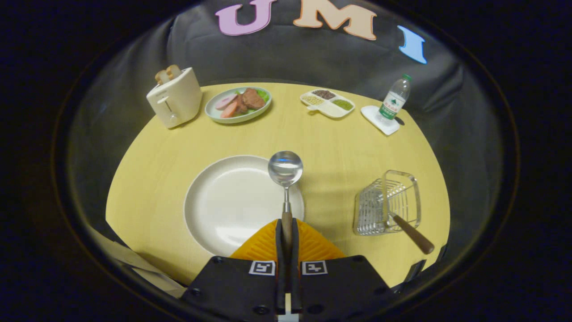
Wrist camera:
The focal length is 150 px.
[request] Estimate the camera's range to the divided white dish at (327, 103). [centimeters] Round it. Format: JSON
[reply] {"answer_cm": 43}
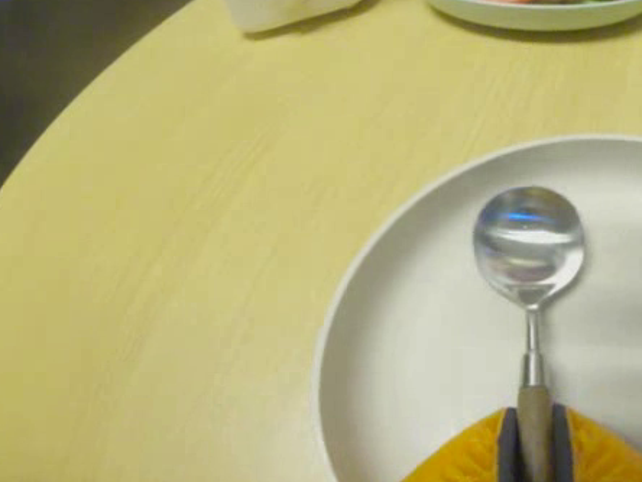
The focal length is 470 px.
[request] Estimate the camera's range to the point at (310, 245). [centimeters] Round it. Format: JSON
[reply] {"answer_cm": 24}
